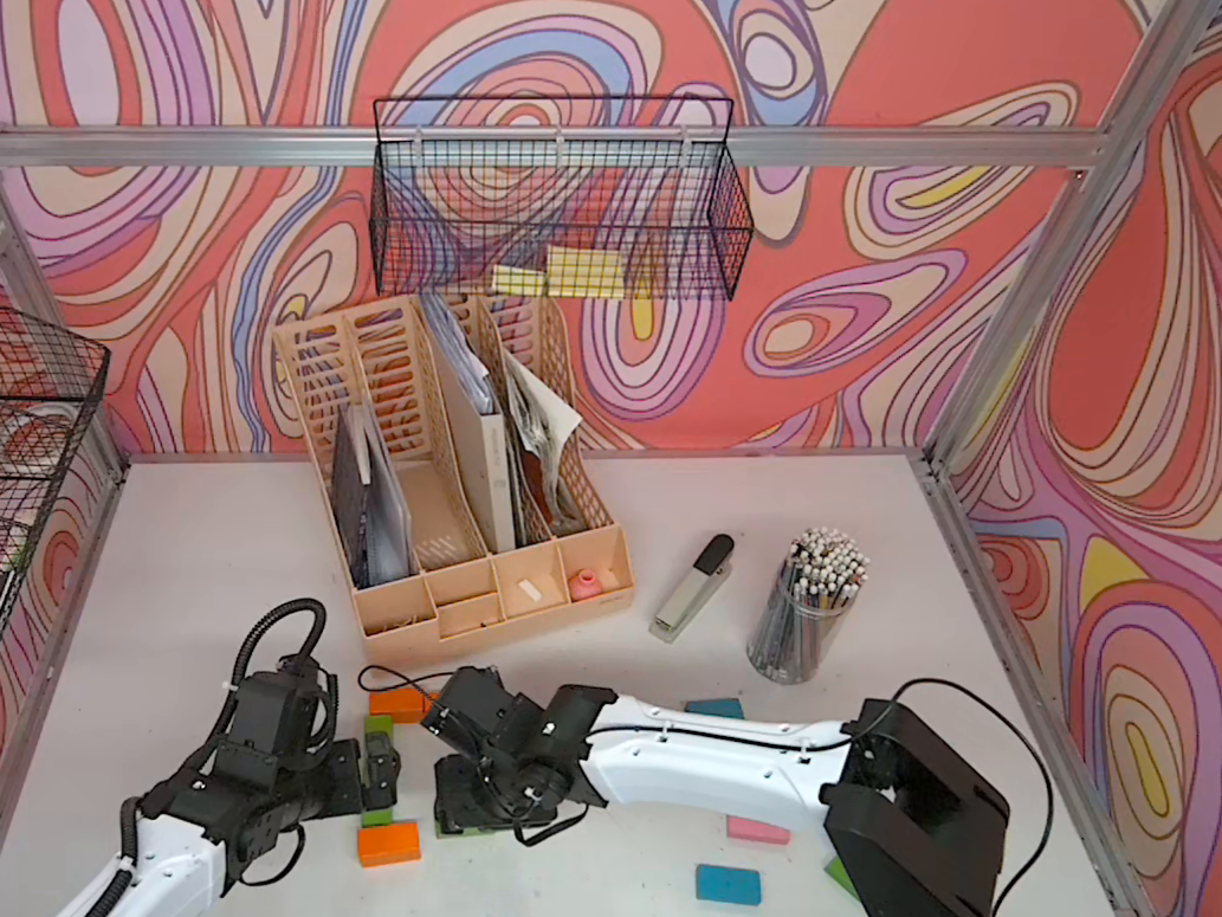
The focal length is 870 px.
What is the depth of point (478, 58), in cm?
87.2
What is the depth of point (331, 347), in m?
1.025
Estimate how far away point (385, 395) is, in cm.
108.8
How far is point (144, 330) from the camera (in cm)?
110.2
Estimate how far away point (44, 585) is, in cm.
108.7
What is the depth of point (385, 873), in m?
0.869
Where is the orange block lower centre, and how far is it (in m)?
(393, 845), 0.878 m
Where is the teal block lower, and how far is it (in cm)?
(739, 888), 85.1 cm
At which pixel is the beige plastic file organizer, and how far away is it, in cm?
(467, 496), 105.8 cm
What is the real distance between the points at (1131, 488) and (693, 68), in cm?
62.5
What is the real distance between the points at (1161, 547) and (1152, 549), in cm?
1.0
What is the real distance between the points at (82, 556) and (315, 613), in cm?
61.3
